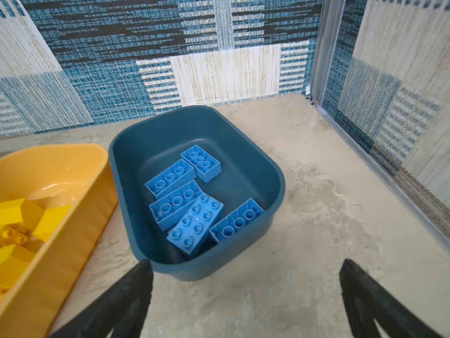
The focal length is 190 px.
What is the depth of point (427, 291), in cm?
19.0
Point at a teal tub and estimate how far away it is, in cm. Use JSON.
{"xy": [243, 152], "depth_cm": 27.7}
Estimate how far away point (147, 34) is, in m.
0.381
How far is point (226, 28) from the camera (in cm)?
40.2
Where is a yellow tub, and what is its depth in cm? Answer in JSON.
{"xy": [67, 234], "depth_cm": 18.4}
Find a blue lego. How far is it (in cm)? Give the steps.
Position in the image: (193, 210)
Edge pixels: (184, 214), (207, 230)
Size in the image = √((207 − 184)² + (230 − 214)²) = 28 px
Physical size ≈ 3.1 cm
Depth = focal length × physical size / size in the image = 190 × 3.1 / 28 = 21.0 cm
